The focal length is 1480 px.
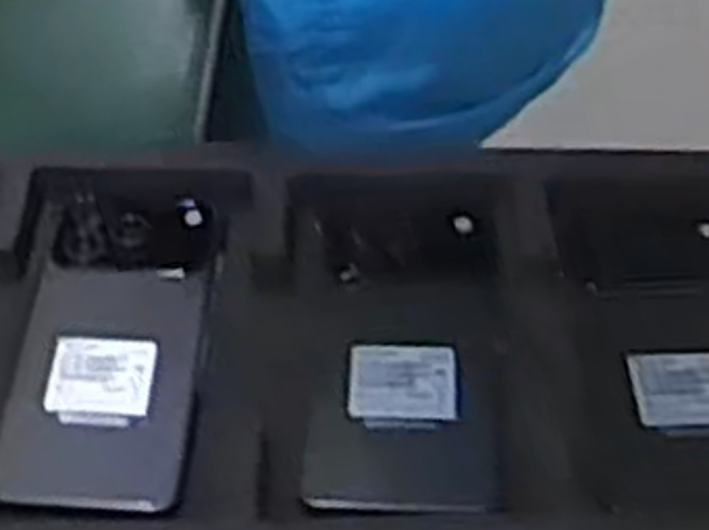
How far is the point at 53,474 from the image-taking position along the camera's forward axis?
56.9 centimetres

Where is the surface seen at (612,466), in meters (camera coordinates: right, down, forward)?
(0.095, 0.074, 0.563)

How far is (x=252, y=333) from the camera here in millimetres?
613

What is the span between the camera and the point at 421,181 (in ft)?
2.192

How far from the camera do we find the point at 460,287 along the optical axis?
0.632m

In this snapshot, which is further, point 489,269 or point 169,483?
point 489,269

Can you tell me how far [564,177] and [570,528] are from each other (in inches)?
7.26

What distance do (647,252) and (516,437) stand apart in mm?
118

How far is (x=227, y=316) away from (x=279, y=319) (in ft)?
0.072

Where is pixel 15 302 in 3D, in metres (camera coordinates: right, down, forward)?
(-0.143, 0.016, 0.621)

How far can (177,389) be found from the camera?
23.44 inches

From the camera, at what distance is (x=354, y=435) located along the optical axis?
1.894ft

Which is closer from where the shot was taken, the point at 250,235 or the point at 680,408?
the point at 680,408

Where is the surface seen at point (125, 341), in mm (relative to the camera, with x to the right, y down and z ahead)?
(-94, 32, 608)

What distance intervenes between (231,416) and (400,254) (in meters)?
0.112

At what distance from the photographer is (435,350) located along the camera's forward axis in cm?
60.2

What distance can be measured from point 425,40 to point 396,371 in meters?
0.292

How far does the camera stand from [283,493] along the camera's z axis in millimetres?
559

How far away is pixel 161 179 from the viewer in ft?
2.185

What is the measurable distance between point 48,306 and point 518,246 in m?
0.202

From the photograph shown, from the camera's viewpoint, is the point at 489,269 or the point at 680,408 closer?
the point at 680,408
